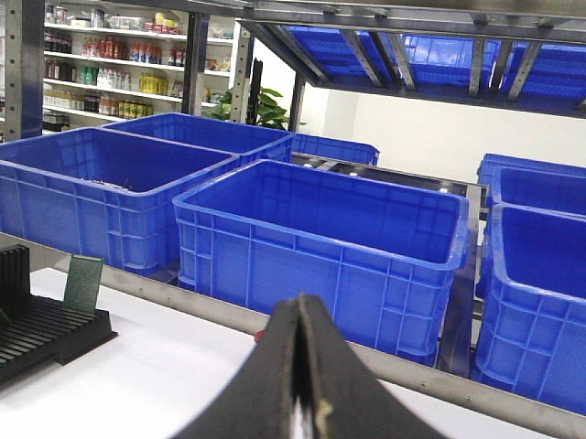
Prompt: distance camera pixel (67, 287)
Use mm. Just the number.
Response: 640

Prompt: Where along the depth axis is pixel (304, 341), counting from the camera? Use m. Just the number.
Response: 0.091

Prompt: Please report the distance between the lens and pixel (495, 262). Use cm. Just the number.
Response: 58.0

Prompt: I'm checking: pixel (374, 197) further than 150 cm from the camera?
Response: No.

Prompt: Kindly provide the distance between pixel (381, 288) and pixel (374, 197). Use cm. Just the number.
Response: 31.2

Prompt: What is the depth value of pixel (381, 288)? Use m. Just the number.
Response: 0.597

